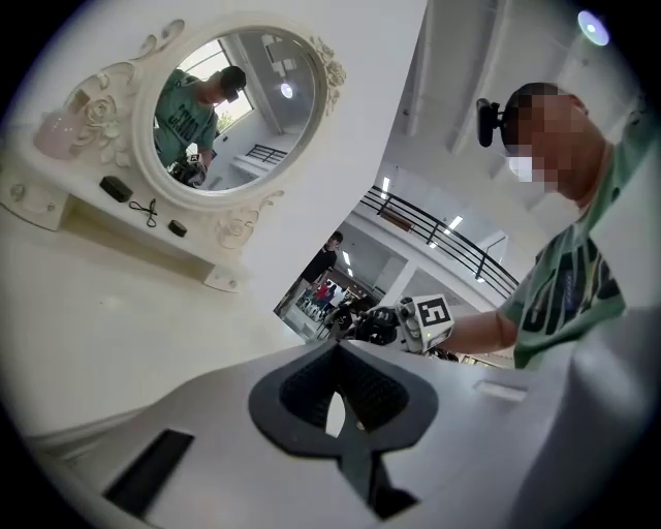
From the viewpoint of this photo, the spot at [352, 203] is 126.2 centimetres away.
The camera sees the spot at [410, 182] at a depth of 515.3 centimetres.
The distance from the camera to the spot at [344, 205] is 114.0 centimetres.
The real-world distance between the spot at [211, 229] and the spot at [234, 288] is approximately 21.8 centimetres.
